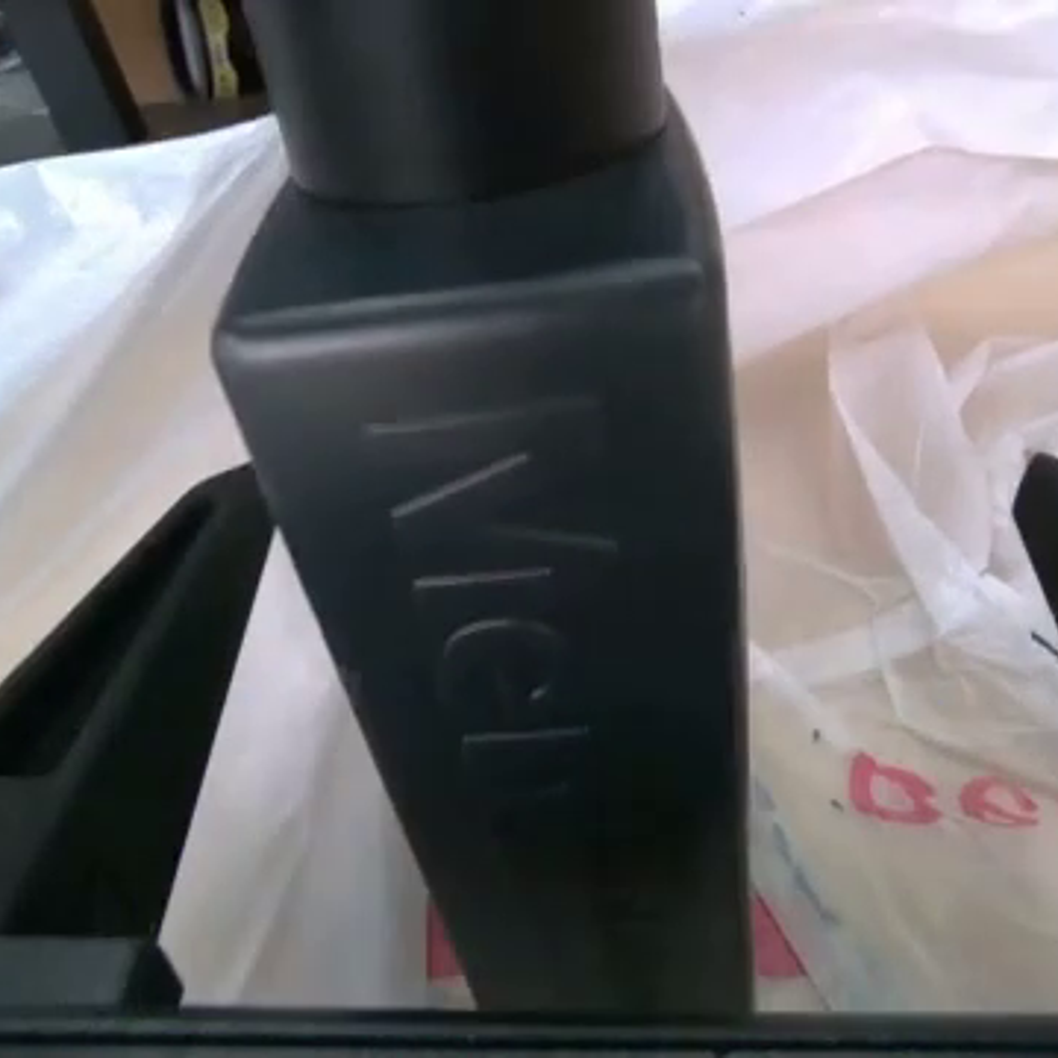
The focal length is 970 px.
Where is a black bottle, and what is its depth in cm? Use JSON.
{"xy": [471, 348], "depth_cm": 6.0}
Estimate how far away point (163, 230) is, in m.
0.126
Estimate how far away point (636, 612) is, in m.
0.072
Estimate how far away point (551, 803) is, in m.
0.085
